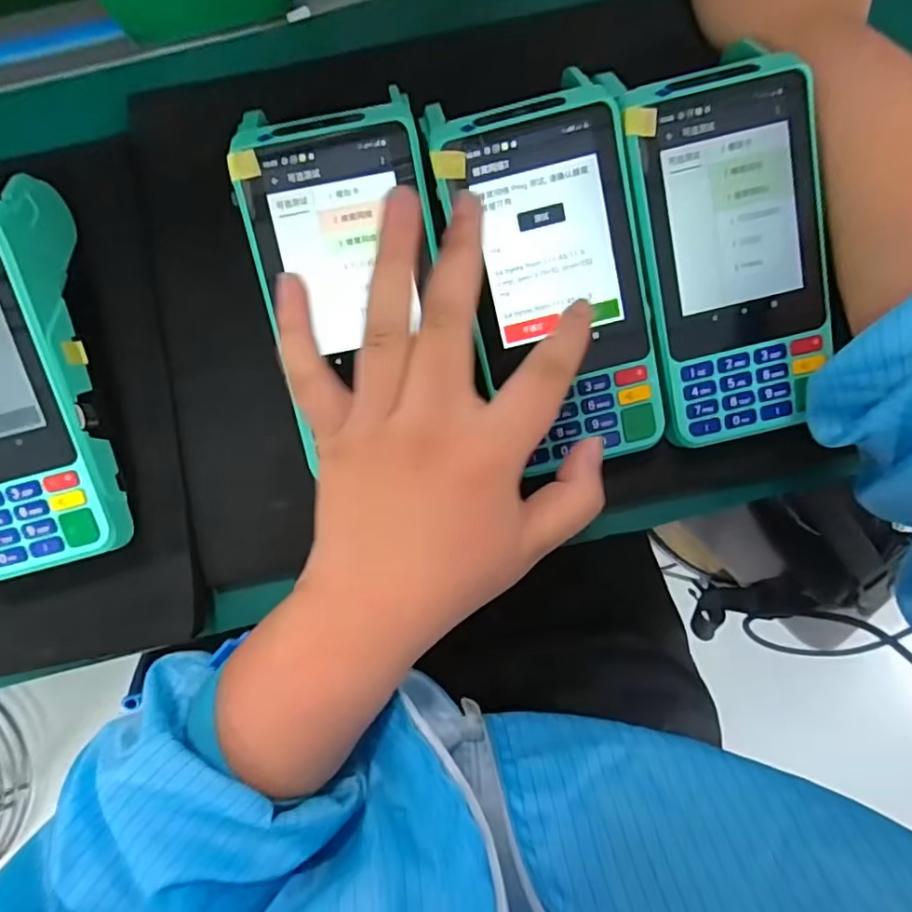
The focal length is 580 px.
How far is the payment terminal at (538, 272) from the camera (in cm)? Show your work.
Opposite edges: (522, 101), (608, 459)
Real size ≈ 16.7 cm
Apparent size = √((608 − 522)² + (459 − 101)²) = 368 px
Distance = focal length × real size / apparent size = 580 × 16.7 / 368 = 26.3 cm
